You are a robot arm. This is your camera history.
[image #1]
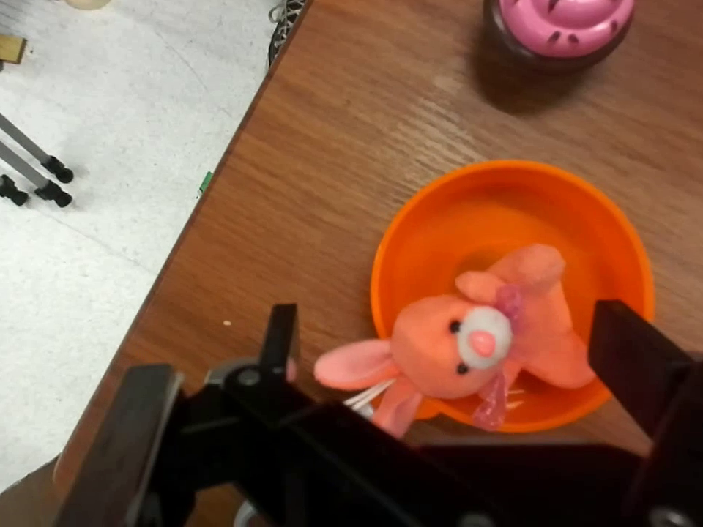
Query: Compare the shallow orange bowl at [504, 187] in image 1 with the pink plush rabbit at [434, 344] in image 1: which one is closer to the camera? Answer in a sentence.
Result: That would be the pink plush rabbit.
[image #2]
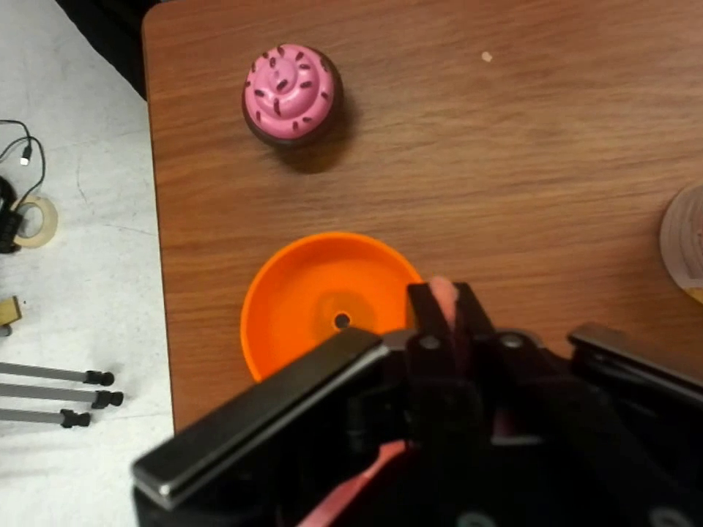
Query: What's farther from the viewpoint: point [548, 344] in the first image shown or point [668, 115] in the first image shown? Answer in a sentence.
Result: Point [668, 115] in the first image shown sits farther back.
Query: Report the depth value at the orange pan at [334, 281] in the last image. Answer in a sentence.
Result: That's 27.2 cm.
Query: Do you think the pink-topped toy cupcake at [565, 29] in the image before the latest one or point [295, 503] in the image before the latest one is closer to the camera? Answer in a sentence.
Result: That would be point [295, 503] in the image before the latest one.
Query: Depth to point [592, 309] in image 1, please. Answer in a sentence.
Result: I'd estimate 19.8 cm.
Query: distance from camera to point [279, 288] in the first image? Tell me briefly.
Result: Close to 21.5 cm.
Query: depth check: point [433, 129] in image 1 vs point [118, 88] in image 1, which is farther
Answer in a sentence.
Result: That would be point [118, 88] in image 1.
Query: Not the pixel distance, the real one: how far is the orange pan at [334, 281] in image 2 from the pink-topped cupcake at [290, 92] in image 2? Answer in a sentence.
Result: It's about 9.3 cm.
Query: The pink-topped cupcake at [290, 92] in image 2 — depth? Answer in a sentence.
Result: It's roughly 23.9 cm from the lens.
